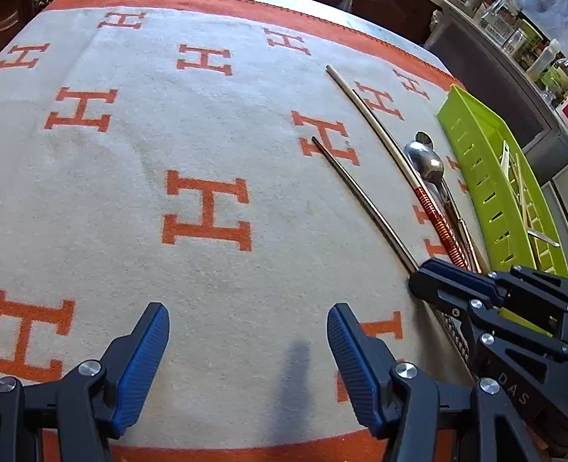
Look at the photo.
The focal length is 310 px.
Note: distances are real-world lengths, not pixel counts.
direct distance the spot at (465,368)–the spot at (392,241): 10.7 cm
direct distance the spot at (315,225)–the spot at (391,398): 11.9 cm
farther from lens, the spot at (465,368) or the spot at (55,165): the spot at (465,368)
foreground pick, the spot at (72,241) vs the spot at (315,225): the spot at (72,241)
the spot at (392,241) vs the spot at (391,398) depth delta: 12.2 cm
the spot at (294,369) z distance from camera: 13.5 cm
straight-line distance the spot at (72,241) to the spot at (294,369): 12.5 cm
